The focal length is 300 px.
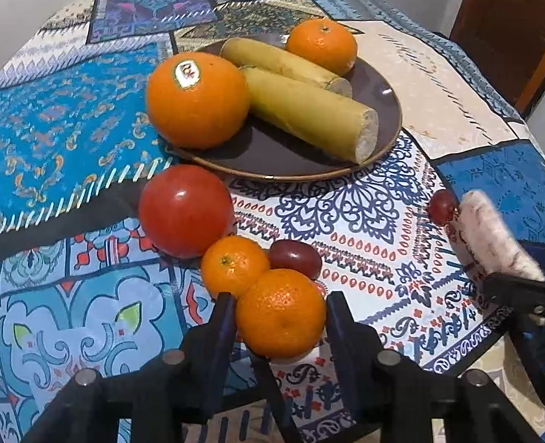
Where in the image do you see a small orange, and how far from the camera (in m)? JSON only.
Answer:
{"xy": [281, 314], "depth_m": 0.106}

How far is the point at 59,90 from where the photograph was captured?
0.816 feet

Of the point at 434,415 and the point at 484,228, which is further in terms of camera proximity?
the point at 484,228

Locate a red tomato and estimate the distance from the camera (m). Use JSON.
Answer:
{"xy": [185, 210], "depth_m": 0.136}

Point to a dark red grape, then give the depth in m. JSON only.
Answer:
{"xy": [295, 257], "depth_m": 0.147}

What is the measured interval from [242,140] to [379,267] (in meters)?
0.123

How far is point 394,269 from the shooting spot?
158 mm

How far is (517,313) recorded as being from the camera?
14.0cm

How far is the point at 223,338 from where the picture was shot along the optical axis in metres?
0.092

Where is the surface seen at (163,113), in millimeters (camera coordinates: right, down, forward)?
(-62, -61, 155)

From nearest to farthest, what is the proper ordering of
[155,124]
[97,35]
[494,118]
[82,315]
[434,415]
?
[434,415] → [82,315] → [155,124] → [494,118] → [97,35]

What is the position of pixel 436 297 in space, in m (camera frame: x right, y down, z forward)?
(0.092, 0.043, 0.148)

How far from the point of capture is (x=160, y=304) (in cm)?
14.7

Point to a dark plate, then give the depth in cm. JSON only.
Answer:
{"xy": [292, 153], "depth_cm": 19.9}

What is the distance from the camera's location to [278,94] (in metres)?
0.183

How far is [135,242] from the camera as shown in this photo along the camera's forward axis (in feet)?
0.532

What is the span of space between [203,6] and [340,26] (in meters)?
0.298

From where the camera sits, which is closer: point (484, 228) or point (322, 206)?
point (484, 228)

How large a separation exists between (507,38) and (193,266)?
6.947ft

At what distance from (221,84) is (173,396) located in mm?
154

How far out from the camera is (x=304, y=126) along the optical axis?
0.178 m
